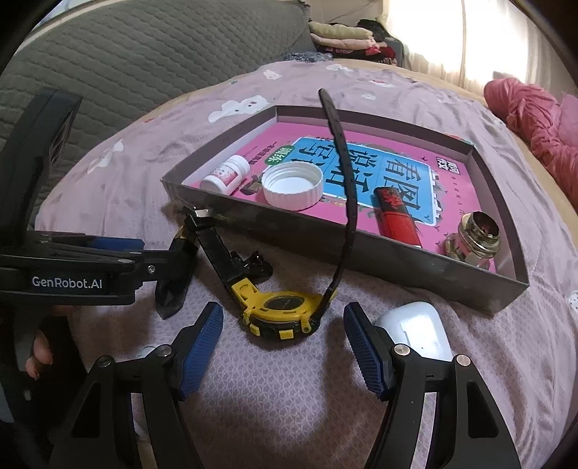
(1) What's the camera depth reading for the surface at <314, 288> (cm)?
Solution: 14.2 centimetres.
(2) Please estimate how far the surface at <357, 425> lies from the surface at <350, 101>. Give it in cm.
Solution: 50.7 centimetres.
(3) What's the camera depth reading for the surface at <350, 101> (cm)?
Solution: 38.2 centimetres.
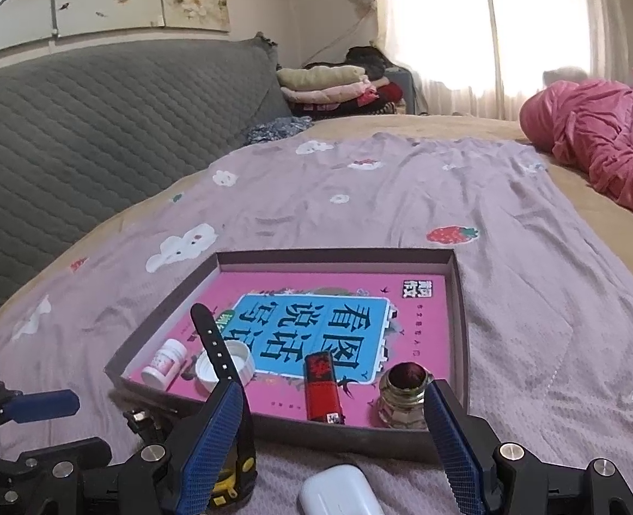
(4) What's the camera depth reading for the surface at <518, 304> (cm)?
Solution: 29.5 centimetres.
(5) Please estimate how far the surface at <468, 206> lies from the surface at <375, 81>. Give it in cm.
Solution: 205.4 centimetres.
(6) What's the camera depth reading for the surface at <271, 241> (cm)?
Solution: 52.1 centimetres.
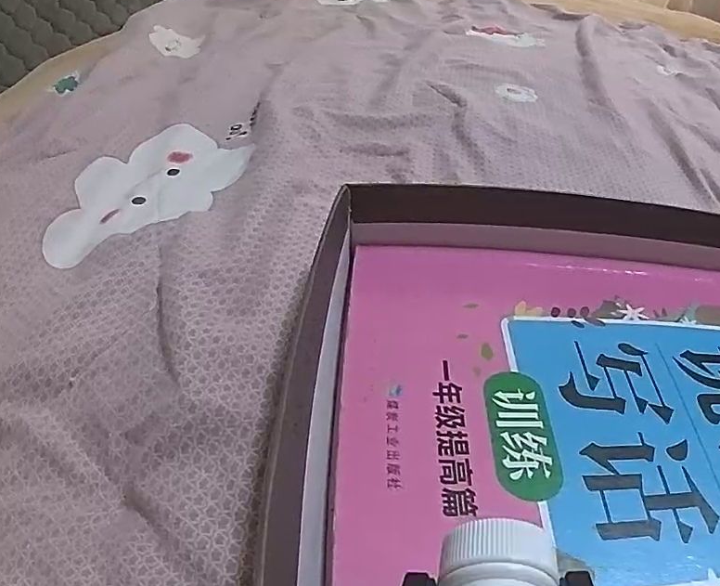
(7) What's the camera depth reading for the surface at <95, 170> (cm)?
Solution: 33.2 centimetres.
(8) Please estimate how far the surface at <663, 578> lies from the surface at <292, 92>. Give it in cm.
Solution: 41.5 centimetres.
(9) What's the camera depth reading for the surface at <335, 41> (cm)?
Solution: 55.7 centimetres.
